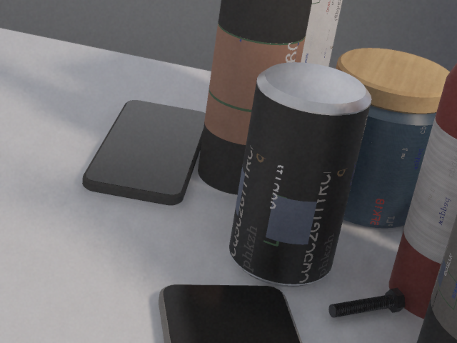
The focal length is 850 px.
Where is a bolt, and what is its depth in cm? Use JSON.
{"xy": [370, 304], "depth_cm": 49.2}
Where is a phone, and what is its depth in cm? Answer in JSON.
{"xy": [148, 153], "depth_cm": 61.8}
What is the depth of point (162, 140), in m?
0.641
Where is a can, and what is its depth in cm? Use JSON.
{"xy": [297, 171], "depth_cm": 46.9}
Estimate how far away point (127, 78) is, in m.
0.756
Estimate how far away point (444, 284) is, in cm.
42.9
